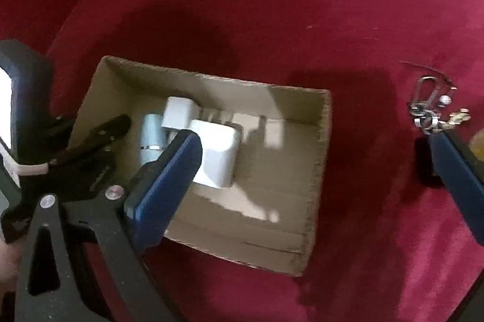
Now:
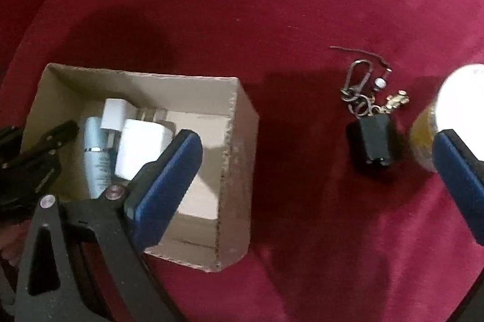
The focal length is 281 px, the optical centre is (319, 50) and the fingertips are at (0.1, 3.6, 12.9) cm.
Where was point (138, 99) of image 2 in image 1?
[204, 99]
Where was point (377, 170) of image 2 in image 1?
[440, 183]
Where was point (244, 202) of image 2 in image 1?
[317, 207]
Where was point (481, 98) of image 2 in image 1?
out of view
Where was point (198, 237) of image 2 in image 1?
[278, 243]
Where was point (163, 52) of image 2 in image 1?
[226, 52]
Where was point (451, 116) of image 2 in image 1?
out of view
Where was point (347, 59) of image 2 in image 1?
[415, 74]
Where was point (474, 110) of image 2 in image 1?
out of view
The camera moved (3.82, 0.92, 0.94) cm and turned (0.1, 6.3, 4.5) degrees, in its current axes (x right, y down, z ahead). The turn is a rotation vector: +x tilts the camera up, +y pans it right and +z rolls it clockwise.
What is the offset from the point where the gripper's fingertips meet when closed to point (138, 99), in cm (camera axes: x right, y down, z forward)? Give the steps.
Match in image 1: (204, 99)
Lens distortion: too large to triangulate
Depth ~ 20.6 cm
Right of the camera ~ -15.8 cm
Down from the camera ~ 4.3 cm
From the fingertips = (right, down, depth) - fingertips = (-15.8, 4.3, 20.6) - (0.1, 3.6, 12.9) = (-15.9, 0.7, 7.7) cm
Would closing now pinch that exact spot? no
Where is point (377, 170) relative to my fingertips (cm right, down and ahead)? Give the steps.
Match in image 1: (440, 183)
Lens distortion: too large to triangulate
Depth ~ 18.3 cm
Right of the camera ~ 4.2 cm
Down from the camera ~ 8.6 cm
From the fingertips = (right, down, depth) - fingertips = (4.2, 8.6, 18.3) - (0.1, 3.6, 12.9) = (4.1, 5.0, 5.4) cm
Would closing now pinch that exact spot? no
